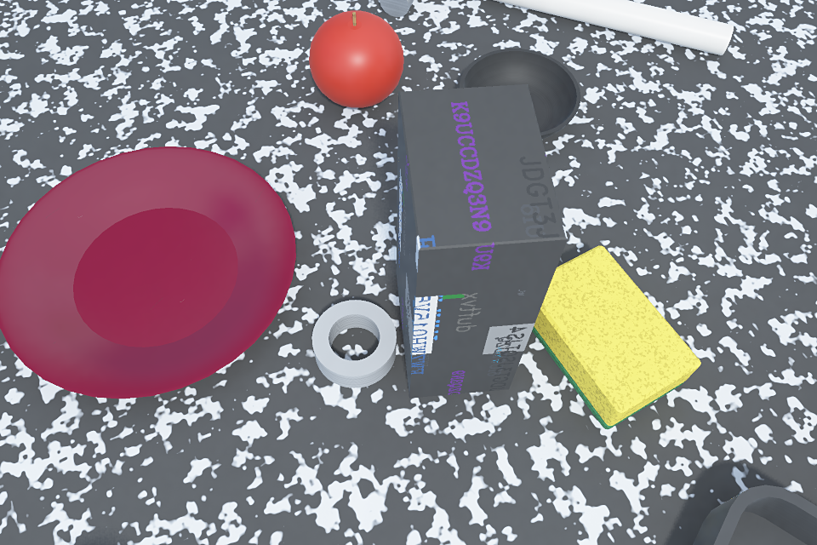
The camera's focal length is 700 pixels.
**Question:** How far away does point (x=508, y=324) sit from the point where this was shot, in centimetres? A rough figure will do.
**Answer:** 36 cm.

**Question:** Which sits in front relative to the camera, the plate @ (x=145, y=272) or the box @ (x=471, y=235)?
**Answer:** The box.

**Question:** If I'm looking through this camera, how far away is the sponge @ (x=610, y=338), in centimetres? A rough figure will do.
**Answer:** 43 cm.

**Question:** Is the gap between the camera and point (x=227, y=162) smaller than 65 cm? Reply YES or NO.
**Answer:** YES.

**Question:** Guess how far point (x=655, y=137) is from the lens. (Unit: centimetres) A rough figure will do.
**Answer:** 55 cm.

